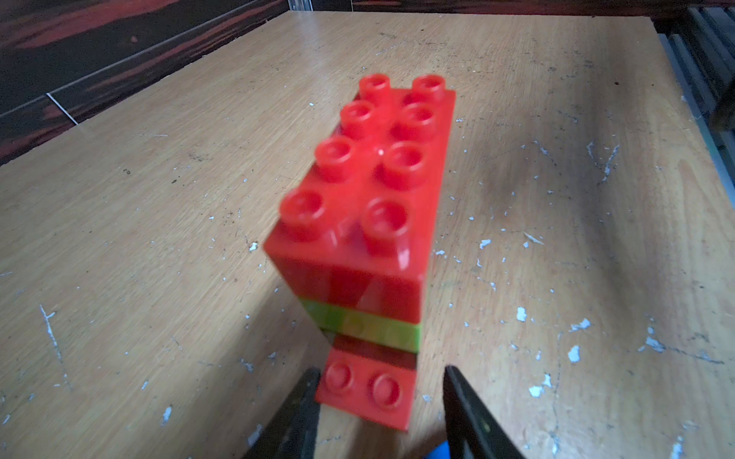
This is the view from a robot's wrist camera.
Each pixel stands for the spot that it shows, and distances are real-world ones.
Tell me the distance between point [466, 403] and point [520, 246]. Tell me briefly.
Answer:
13.2 cm
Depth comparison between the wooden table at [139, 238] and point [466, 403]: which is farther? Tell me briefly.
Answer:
That would be the wooden table at [139, 238].
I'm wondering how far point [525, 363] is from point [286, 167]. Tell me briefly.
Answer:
It comes to 23.3 cm.
